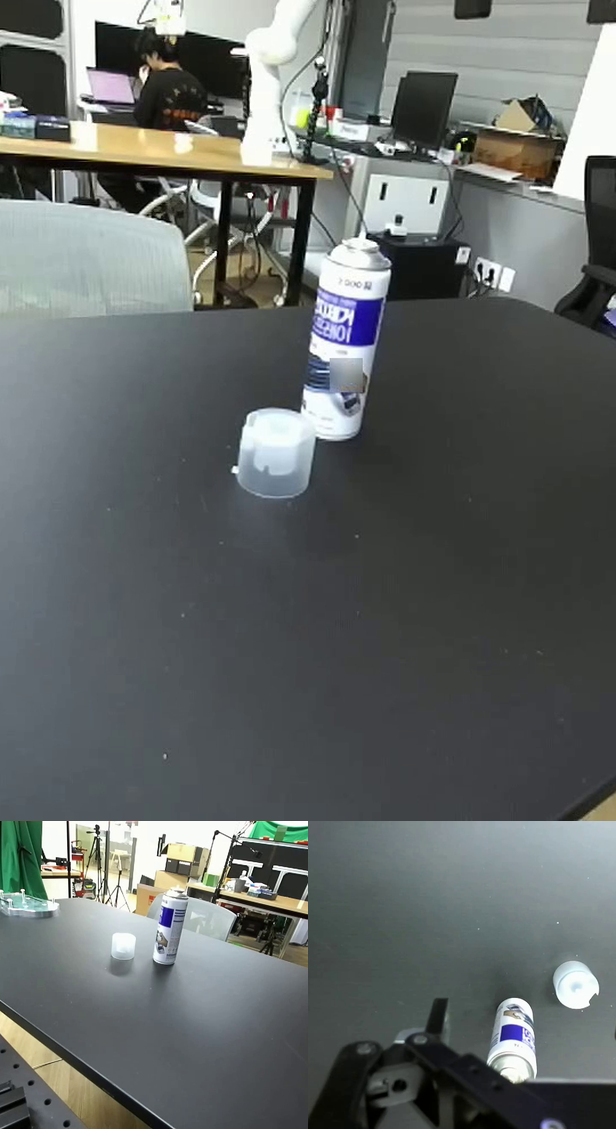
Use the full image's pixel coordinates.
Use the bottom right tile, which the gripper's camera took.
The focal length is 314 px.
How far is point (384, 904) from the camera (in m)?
0.50
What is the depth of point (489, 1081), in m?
0.09
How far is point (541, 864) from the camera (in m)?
0.45
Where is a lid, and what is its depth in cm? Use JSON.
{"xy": [576, 985], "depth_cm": 44.9}
